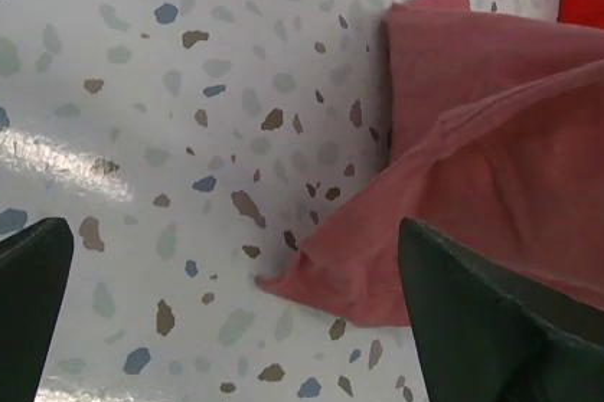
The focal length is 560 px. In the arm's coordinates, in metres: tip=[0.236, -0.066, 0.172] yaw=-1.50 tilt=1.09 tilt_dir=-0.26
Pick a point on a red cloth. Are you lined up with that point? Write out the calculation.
Red cloth: at (552, 143)
Where the gripper would land if it went straight down: (69, 225)
Gap right in the image ≈ 0.191 m
Gap up in the image ≈ 0.042 m
Image right, in the arm's axes = (cos(yaw), sin(yaw)) = (cos(-1.50), sin(-1.50)) = (0.071, -0.997)
Image up, in the arm's axes = (-sin(yaw), cos(yaw)) = (0.997, 0.071)
Move = gap right × image right + gap up × image up = 0.191 × (0.071, -0.997) + 0.042 × (0.997, 0.071) = (0.055, -0.187) m
New position = tip + move = (0.236, -0.066) + (0.055, -0.187) = (0.291, -0.253) m
Length of the move = √(0.055² + (-0.187)²) = 0.195 m
Lined up (within 0.02 m)? 0.195 ≥ 0.02, so no
